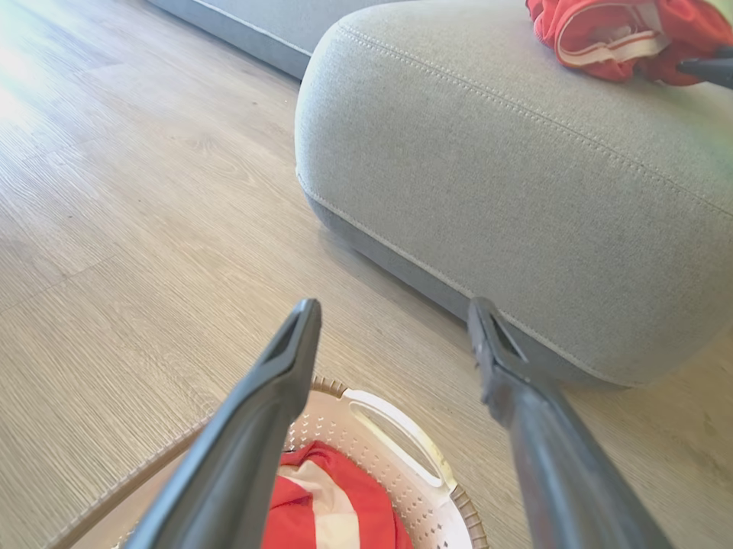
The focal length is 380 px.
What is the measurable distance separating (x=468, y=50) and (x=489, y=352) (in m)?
0.39

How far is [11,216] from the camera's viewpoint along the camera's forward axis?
58.9 centimetres

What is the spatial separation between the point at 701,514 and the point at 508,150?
0.53 meters

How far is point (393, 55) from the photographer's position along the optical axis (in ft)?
1.28

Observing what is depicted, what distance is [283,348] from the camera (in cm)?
8.9

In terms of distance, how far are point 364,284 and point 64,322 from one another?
39.0 cm

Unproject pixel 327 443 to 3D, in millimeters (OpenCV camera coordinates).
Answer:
(-38, 165, 374)

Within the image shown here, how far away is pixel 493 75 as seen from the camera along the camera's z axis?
1.164 ft

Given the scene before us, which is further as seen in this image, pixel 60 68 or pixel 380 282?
pixel 60 68

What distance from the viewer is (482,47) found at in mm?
376

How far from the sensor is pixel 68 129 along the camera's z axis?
74.6 cm

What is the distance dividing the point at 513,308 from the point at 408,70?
0.29 meters

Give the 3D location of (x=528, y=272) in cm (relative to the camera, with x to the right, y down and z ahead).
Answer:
(17.7, -0.2, 39.4)

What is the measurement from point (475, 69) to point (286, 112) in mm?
672

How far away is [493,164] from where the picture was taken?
0.36 meters

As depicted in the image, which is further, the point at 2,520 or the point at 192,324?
the point at 192,324

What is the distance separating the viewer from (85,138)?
735 mm

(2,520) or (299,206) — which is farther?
(299,206)

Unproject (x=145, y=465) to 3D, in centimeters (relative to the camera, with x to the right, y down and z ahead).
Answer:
(-14.7, 12.8, 26.4)

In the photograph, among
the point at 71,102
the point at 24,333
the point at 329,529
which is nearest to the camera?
the point at 329,529

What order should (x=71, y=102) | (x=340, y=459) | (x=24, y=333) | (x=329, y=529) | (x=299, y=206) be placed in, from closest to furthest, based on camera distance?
(x=329, y=529), (x=340, y=459), (x=24, y=333), (x=299, y=206), (x=71, y=102)

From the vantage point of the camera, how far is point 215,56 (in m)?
1.07

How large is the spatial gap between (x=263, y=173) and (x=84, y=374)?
452mm
